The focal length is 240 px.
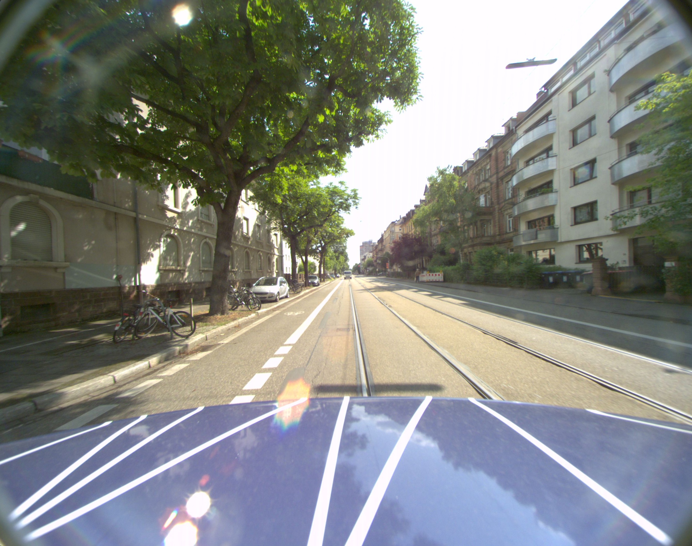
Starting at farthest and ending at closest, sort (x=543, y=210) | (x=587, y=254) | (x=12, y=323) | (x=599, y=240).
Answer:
(x=543, y=210)
(x=587, y=254)
(x=599, y=240)
(x=12, y=323)

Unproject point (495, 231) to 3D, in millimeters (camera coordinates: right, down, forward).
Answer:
(17142, -5106, 28038)

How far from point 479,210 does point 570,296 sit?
61.6ft

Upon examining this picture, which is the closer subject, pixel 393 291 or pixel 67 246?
pixel 67 246

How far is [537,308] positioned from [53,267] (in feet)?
54.7

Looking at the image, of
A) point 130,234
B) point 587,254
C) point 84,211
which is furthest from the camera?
point 587,254

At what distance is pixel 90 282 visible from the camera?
27.3ft

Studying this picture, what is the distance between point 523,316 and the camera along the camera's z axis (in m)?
8.30

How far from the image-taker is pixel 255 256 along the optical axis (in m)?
23.1

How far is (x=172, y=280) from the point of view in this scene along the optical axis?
1220 cm

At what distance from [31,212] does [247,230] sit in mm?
14948

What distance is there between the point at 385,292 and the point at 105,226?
51.5 feet

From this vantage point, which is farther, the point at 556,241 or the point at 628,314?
the point at 556,241

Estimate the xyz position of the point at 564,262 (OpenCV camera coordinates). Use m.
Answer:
(17.23, -1.06, 19.27)

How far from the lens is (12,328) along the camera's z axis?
633 cm

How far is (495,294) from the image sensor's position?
50.5 ft

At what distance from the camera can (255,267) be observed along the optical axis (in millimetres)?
22992

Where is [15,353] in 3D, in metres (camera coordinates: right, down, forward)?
(-7.25, 1.70, 5.32)

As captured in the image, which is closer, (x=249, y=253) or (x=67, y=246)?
(x=67, y=246)

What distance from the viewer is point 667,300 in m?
8.51

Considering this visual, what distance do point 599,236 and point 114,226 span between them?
26692 mm

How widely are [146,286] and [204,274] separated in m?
4.39

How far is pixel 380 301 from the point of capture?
13.4m
